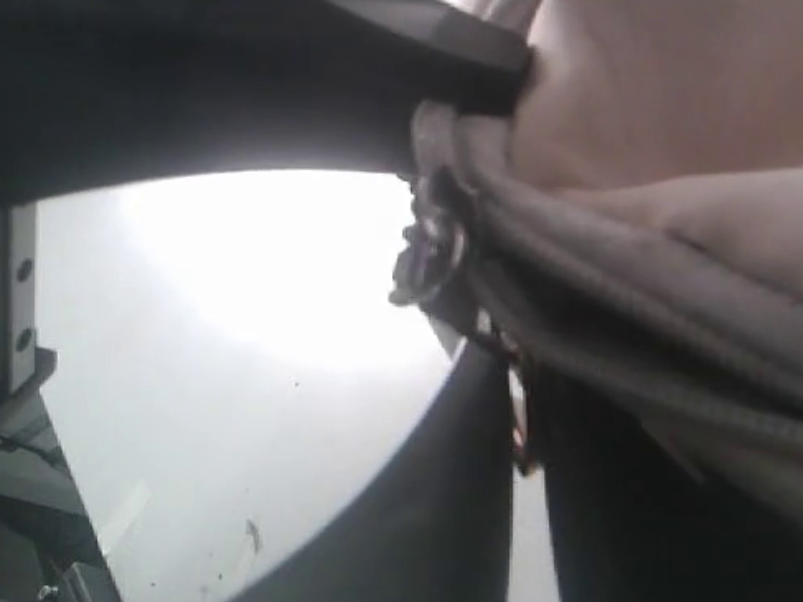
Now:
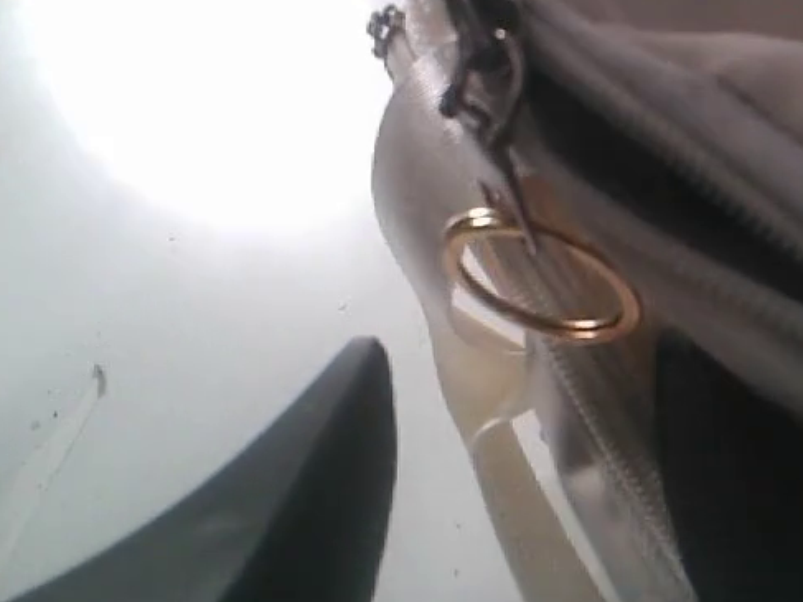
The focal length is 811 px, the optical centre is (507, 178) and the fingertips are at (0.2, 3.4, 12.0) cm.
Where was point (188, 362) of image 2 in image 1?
[328, 503]
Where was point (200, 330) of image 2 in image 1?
[334, 470]
